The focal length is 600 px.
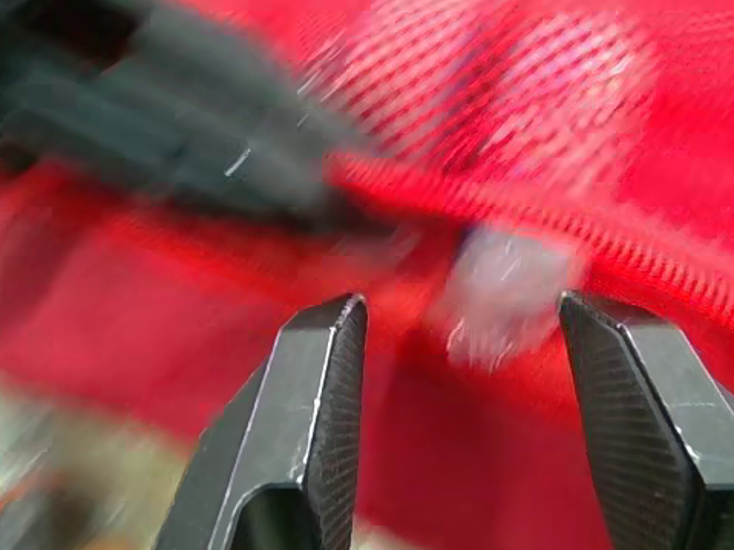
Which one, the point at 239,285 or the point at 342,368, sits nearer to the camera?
the point at 342,368

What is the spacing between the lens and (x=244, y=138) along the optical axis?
0.327 ft

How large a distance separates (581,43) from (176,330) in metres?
0.104

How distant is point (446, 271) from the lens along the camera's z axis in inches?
4.47

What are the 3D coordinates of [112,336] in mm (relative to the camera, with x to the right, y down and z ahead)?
(-54, 13, 129)

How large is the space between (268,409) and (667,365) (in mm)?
46

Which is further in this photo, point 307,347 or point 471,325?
point 471,325

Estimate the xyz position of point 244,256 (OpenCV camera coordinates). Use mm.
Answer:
(-25, -4, 125)

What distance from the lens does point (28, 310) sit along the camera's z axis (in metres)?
0.129

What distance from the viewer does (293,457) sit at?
0.199 feet

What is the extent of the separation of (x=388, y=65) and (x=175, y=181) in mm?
53

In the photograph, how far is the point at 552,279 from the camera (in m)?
0.100

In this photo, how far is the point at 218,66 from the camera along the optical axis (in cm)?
10.1

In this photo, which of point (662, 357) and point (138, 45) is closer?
point (662, 357)

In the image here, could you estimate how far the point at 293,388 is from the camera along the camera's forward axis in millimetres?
68

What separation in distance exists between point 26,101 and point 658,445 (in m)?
0.105

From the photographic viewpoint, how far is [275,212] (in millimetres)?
100

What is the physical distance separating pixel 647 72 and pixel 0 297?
5.56 inches

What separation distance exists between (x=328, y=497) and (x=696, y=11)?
12.7cm

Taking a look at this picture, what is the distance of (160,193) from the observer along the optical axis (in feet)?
0.326

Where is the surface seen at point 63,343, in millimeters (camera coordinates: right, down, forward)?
(-64, 15, 129)
